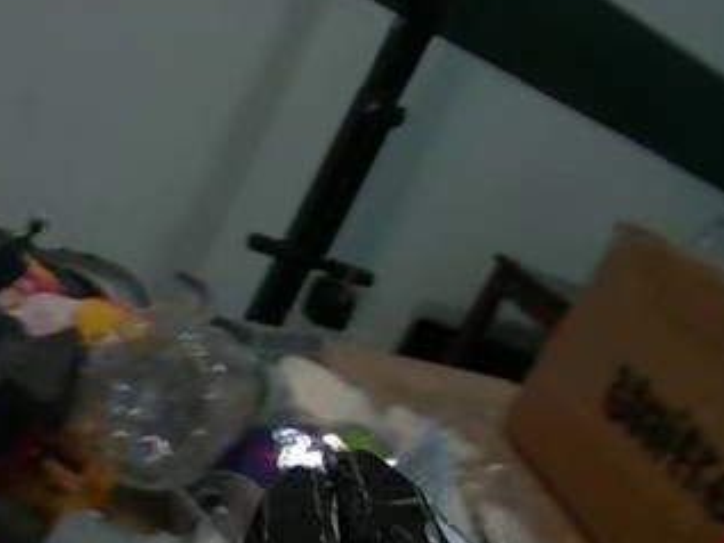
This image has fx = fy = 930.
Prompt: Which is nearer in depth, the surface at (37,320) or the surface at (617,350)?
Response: That would be the surface at (37,320).

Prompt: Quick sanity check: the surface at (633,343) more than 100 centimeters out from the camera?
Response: no

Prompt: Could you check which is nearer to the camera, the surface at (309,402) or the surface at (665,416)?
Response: The surface at (309,402) is closer.

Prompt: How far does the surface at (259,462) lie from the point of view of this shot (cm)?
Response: 36 centimeters, roughly.

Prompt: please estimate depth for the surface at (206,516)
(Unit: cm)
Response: 35 centimeters from the camera.

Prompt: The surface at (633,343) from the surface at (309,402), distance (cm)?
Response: It's about 27 centimeters.

